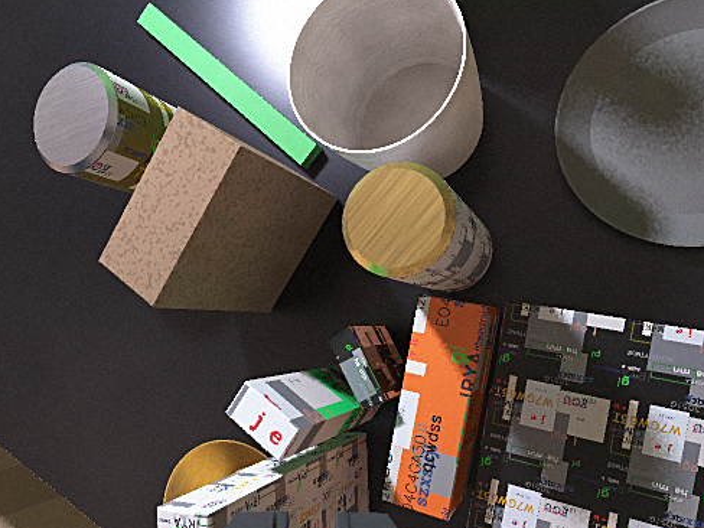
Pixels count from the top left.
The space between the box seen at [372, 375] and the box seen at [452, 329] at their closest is 4 millimeters.
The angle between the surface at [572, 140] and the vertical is 65°.
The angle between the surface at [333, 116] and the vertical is 4°.
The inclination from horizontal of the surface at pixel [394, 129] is 0°.
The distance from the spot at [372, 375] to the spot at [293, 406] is 59 millimeters.
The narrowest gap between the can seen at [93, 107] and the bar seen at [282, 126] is 29 millimeters.
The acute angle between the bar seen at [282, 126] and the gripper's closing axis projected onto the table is 42°.
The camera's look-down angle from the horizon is 69°.
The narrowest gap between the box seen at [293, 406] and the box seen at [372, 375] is 6 millimeters.
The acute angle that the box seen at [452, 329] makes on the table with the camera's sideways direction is 79°.
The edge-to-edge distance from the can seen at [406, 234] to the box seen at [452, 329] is 5 millimeters.
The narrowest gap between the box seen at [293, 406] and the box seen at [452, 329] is 23 millimeters.
